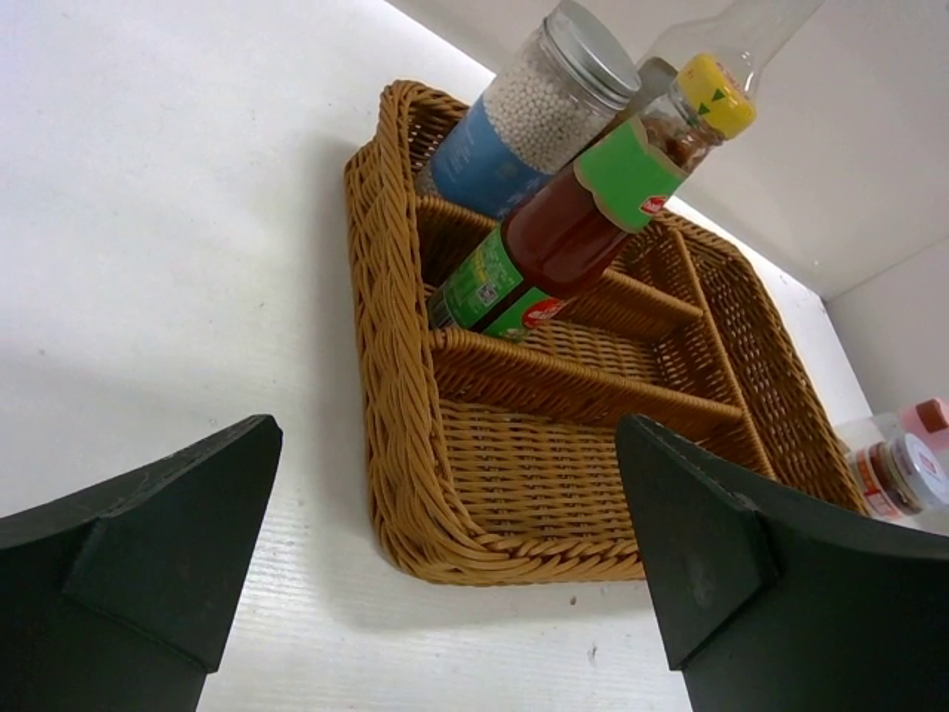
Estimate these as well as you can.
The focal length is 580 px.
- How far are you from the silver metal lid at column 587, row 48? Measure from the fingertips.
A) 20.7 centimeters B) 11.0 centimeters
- A
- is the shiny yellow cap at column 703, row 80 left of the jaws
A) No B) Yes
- A
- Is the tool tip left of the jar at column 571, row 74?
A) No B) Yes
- B
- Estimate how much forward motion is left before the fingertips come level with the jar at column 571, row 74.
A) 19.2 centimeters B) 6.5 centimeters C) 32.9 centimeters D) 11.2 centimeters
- A
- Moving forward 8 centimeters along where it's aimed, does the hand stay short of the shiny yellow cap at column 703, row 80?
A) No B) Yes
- B
